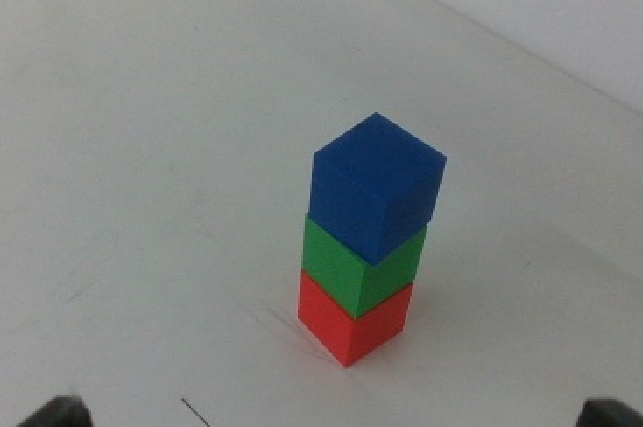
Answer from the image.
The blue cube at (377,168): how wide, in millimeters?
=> Around 71 millimeters, I'd say.
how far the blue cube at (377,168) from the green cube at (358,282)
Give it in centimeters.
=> Approximately 7.0 centimeters.
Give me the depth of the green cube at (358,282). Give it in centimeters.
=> Roughly 44.4 centimeters from the viewpoint.
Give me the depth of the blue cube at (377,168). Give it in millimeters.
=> The camera is 410 millimeters from the blue cube at (377,168).
